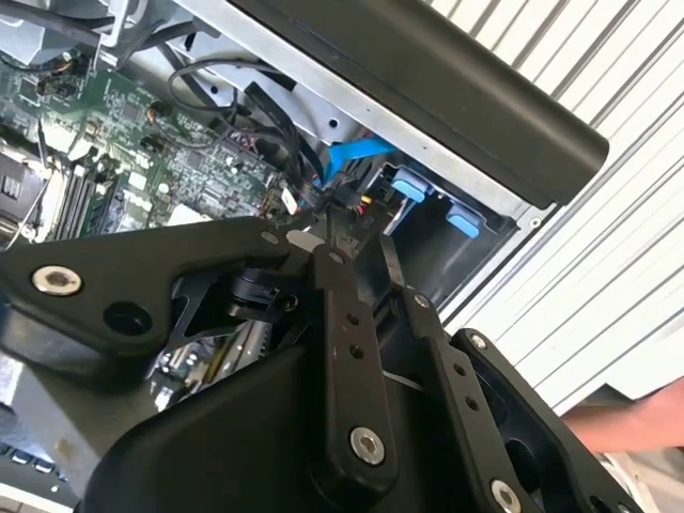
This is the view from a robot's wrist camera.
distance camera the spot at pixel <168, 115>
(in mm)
approximately 330 mm
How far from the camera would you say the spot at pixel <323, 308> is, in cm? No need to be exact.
approximately 10 cm
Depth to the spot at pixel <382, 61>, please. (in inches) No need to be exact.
approximately 6 in
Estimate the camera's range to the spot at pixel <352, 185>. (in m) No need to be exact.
approximately 0.21 m
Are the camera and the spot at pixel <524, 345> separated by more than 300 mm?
yes
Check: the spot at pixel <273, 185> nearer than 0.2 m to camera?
no
